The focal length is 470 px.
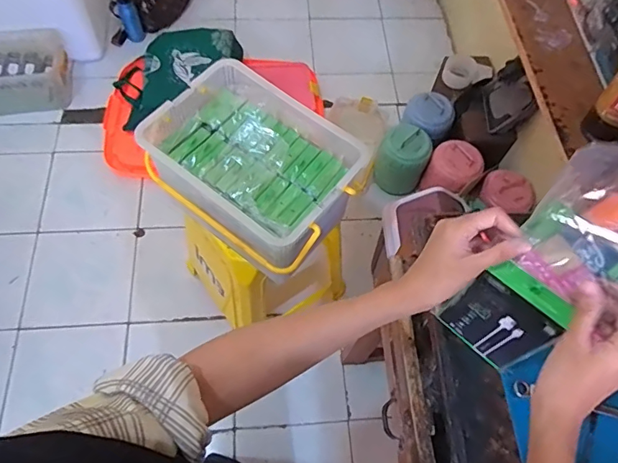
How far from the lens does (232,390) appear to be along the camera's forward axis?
37.8 cm

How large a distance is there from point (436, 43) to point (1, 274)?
1.640m

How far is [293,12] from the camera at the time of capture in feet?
6.012

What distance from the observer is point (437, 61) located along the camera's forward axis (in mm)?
1729

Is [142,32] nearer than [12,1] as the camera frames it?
No

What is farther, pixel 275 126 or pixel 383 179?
pixel 383 179

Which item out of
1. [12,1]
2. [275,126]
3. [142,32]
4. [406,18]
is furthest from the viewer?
[406,18]

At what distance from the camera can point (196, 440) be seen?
1.050 feet

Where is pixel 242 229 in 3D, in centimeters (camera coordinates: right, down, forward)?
(-11.2, -0.4, 79.4)

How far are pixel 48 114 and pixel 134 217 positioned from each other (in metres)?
0.455

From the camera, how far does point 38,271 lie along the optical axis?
1314 millimetres

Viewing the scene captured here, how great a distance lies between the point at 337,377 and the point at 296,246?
1.980 feet

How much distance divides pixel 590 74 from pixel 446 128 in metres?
0.699

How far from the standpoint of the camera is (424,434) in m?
0.536

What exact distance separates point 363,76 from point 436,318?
1344 millimetres

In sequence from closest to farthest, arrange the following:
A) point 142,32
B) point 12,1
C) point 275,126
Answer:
point 275,126
point 12,1
point 142,32

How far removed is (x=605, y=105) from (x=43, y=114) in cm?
149.8

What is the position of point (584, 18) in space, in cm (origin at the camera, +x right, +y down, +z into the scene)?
(46.0, -35.5, 79.0)

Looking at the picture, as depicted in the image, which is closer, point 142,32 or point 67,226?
point 67,226

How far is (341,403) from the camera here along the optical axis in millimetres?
1241

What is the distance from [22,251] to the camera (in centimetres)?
131.2

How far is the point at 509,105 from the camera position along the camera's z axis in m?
1.362

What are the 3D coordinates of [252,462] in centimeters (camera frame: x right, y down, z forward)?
(-13.9, 57.2, 117.1)
